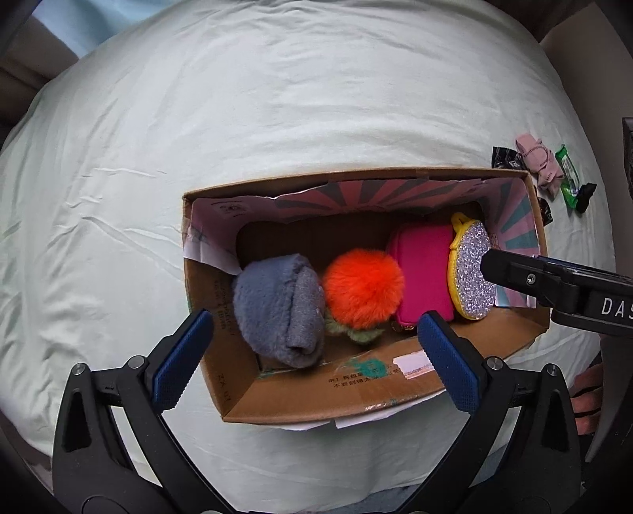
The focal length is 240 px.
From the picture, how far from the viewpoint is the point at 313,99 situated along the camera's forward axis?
0.257 meters

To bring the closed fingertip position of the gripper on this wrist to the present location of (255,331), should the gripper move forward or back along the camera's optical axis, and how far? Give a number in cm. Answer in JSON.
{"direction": "forward", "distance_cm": 3.4}

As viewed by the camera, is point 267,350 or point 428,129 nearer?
point 267,350

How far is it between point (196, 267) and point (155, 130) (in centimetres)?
23.2

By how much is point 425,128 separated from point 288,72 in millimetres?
192

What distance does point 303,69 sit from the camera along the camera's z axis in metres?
0.262

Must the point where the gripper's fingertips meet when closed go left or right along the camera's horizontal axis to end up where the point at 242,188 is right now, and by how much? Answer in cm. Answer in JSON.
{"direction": "left", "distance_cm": 4.9}

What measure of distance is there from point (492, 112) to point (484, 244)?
24.7 cm

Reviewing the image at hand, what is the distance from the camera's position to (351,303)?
0.612ft

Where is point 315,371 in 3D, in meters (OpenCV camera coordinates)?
(0.000, 0.115, 0.202)

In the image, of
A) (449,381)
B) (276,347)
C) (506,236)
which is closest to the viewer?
(449,381)

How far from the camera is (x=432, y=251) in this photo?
207 millimetres

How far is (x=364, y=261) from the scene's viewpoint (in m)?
0.199

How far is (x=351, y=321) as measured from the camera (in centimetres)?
19.0

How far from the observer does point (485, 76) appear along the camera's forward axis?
10.99 inches

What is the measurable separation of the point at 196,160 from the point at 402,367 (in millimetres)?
296

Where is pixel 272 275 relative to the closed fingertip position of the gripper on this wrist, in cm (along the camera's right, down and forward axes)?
(-3.2, -1.3, 4.4)

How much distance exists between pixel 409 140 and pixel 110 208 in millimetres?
387

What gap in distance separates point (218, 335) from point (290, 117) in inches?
9.32

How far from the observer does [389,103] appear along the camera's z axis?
26.1cm

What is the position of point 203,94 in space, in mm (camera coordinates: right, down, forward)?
(-149, -200, 253)

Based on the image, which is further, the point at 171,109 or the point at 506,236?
the point at 171,109

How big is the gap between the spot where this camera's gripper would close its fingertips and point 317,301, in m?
0.049

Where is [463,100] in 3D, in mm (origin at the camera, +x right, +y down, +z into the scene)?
(220, -218, 268)

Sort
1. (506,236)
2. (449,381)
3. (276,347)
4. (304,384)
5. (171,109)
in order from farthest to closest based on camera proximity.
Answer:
1. (171,109)
2. (506,236)
3. (304,384)
4. (276,347)
5. (449,381)

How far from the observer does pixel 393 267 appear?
0.654 ft

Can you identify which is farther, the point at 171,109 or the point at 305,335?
the point at 171,109
